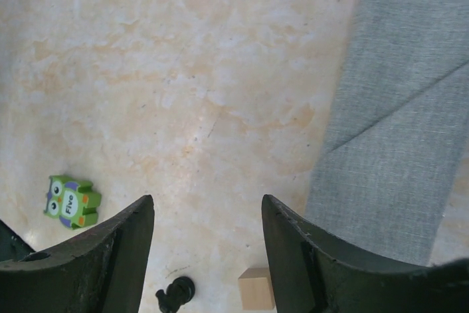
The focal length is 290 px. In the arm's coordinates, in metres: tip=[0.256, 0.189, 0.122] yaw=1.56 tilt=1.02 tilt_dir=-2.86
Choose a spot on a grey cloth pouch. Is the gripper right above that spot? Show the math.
Grey cloth pouch: at (421, 51)
Going straight down, the gripper lands at: (262, 194)
Offset right in the picture ≈ 0.115 m
Offset up in the picture ≈ 0.096 m
Picture right, in the arm's axes = (cos(yaw), sin(yaw)) = (cos(1.56), sin(1.56)) = (0.011, 1.000)
Picture up, in the arm's axes = (-sin(yaw), cos(yaw)) = (-1.000, 0.011)
Move = offset right · picture right + offset up · picture up = 0.115 · (0.011, 1.000) + 0.096 · (-1.000, 0.011) = (-0.095, 0.116) m
Target = tip + move = (0.256, 0.189) + (-0.095, 0.116) = (0.161, 0.305) m
Distance to move = √((-0.095)² + 0.116²) = 0.150 m
Lined up (within 0.02 m)? 0.150 ≥ 0.02, so no
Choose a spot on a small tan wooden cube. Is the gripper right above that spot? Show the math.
Small tan wooden cube: at (255, 282)
Going straight down, the gripper lands at: (262, 194)
Offset right in the picture ≈ 0.000 m
Offset up in the picture ≈ -0.068 m
Picture right, in the arm's axes = (cos(yaw), sin(yaw)) = (cos(1.56), sin(1.56)) = (0.011, 1.000)
Picture up, in the arm's axes = (-sin(yaw), cos(yaw)) = (-1.000, 0.011)
Move = offset right · picture right + offset up · picture up = 0.000 · (0.011, 1.000) + (-0.068) · (-1.000, 0.011) = (0.068, -0.001) m
Target = tip + move = (0.256, 0.189) + (0.068, -0.001) = (0.324, 0.188) m
Distance to move = √(0.068² + (-0.001)²) = 0.068 m
Lined up (within 0.02 m)? 0.068 ≥ 0.02, so no
